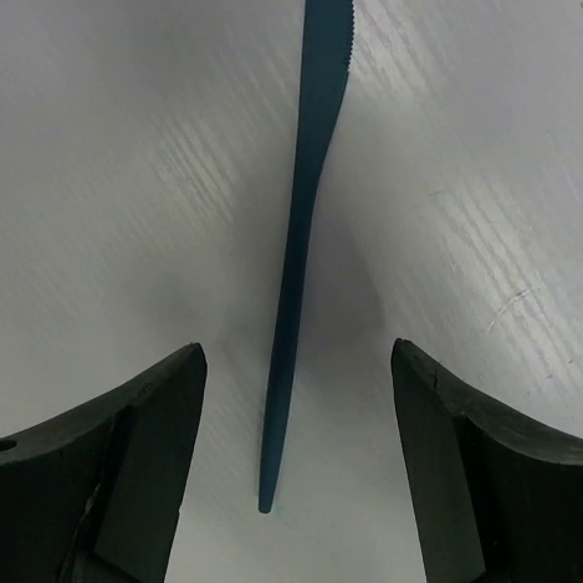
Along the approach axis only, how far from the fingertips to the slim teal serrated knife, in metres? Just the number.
0.058
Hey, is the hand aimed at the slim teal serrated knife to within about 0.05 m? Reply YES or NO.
NO
